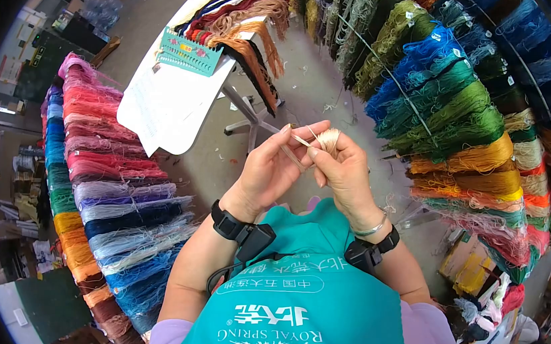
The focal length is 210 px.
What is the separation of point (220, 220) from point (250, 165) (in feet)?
0.306

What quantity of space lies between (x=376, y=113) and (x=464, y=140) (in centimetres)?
46.0

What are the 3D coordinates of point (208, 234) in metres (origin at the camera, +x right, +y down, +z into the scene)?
(-0.100, 0.092, 0.287)

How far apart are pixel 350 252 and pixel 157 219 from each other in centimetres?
75.1

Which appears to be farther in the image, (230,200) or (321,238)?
(321,238)

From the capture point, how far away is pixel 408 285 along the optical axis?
0.814 feet

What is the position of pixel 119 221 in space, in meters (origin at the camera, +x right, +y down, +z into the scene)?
(-0.524, 0.159, 0.528)

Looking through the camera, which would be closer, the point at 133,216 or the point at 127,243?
the point at 127,243

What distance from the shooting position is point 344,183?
25.5cm

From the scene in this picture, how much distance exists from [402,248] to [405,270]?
37 millimetres

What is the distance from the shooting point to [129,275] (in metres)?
0.456

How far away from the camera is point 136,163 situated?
0.772 metres

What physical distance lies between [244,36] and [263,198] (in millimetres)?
425

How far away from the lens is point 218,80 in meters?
0.452

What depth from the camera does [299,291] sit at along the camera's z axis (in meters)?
0.209

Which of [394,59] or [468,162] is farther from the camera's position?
[394,59]

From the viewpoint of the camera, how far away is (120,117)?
48.9 centimetres

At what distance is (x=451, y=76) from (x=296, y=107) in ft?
3.663

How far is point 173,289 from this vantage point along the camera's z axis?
26.8cm

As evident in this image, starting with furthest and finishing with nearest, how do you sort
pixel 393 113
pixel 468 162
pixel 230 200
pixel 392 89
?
pixel 393 113 > pixel 392 89 > pixel 468 162 > pixel 230 200

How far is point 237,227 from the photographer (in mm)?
291

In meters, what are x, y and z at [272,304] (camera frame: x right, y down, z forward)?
(-0.005, 0.143, 0.190)

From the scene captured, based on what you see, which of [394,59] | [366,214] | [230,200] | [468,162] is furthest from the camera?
[394,59]
